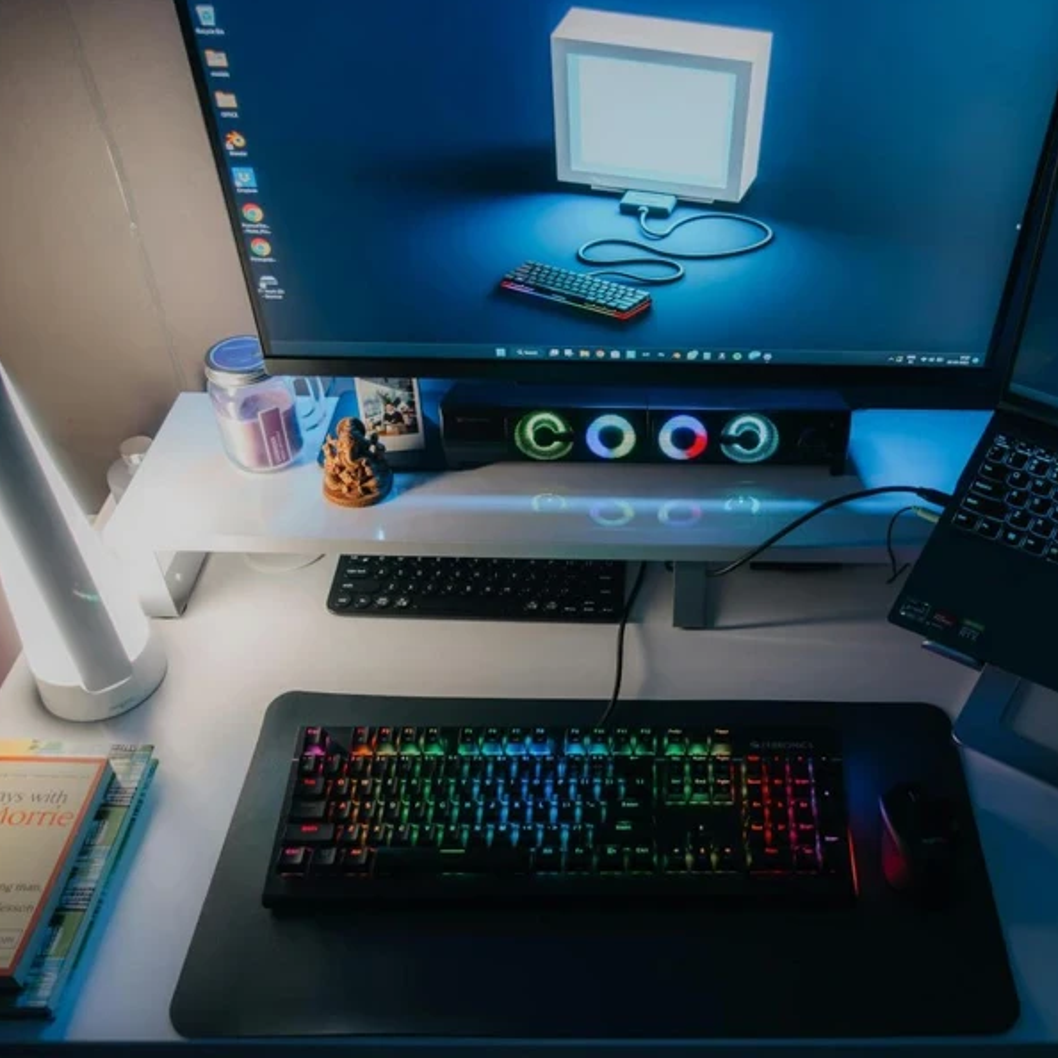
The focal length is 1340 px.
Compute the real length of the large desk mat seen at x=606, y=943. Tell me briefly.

Probably 56.0 cm.

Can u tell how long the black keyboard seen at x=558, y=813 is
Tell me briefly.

42.1 cm or so.

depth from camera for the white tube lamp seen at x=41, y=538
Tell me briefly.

The camera is 96.2 cm from the white tube lamp seen at x=41, y=538.

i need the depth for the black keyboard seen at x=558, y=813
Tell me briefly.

I'd estimate 100.8 cm.

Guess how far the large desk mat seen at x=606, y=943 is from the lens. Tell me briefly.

The large desk mat seen at x=606, y=943 sits about 95.6 cm away.

